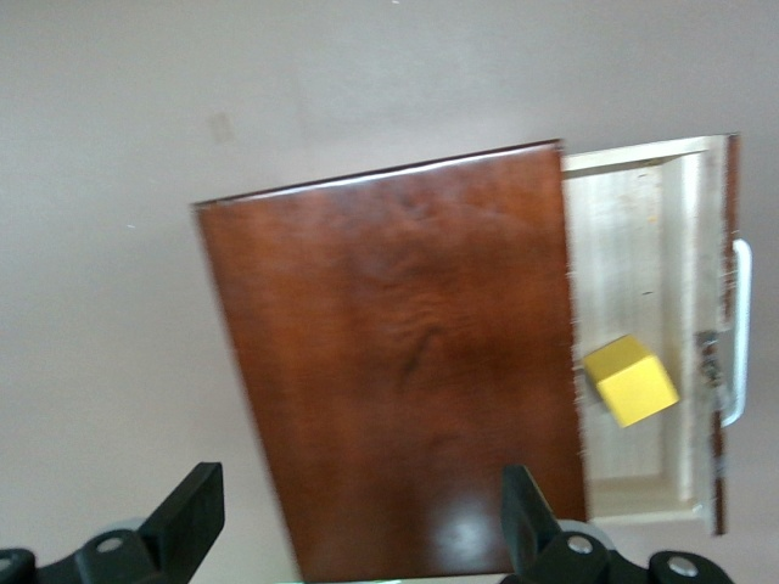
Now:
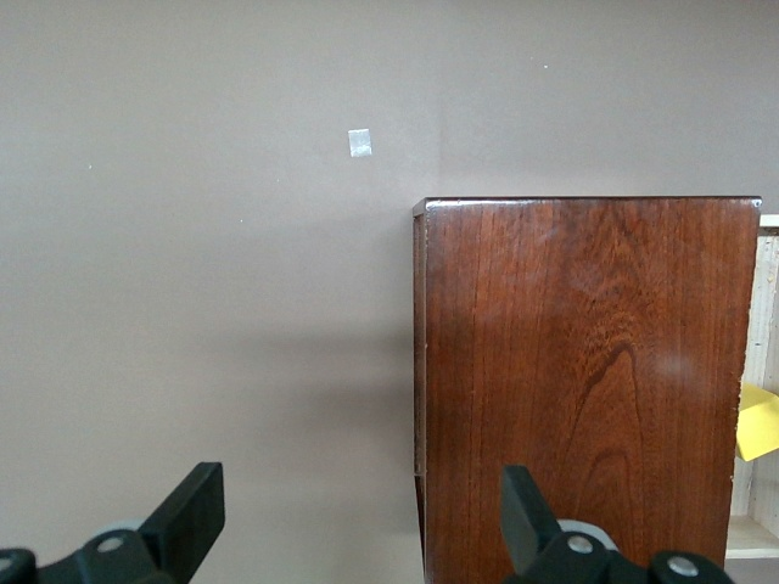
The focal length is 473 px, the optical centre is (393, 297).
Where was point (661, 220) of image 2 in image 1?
[445, 187]
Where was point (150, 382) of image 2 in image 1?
[93, 384]
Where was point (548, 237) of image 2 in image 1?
[324, 225]
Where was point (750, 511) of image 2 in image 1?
[663, 469]
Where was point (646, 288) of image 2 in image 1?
[445, 265]
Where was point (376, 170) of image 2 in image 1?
[242, 154]
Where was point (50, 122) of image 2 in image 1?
out of view
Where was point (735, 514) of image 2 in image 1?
[643, 473]
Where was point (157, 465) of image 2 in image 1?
[118, 455]
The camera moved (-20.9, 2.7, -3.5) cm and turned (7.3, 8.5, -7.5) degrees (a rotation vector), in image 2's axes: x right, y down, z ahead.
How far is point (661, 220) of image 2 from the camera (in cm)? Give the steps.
In image 1: (445, 187)
Lens distortion: small
With the camera's turn undone = (445, 187) rotated by (-7.3, -8.5, 7.5) degrees = (384, 252)
Parallax in x = 384 - 661 = -277 px
Pixels from centre = 384 - 393 = -9 px
Depth = (focal length * move right - pixels from centre * move ahead) / parallax = (473 * (-20.9) - (-9) * (-3.5)) / (-277) = (-9885.7 - 31.5) / (-277) = -9917.2 / (-277) = 35.8 cm
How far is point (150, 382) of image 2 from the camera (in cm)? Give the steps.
In image 1: (93, 384)
Lens distortion: small
With the camera's turn undone = (93, 384) rotated by (-7.3, -8.5, 7.5) degrees = (-43, 411)
Parallax in x = -43 - 150 = -193 px
Pixels from centre = -43 - 393 = -436 px
Depth = (focal length * move right - pixels from centre * move ahead) / parallax = (473 * (-20.9) - (-436) * (-3.5)) / (-193) = (-9885.7 - 1526) / (-193) = -11411.7 / (-193) = 59.1 cm
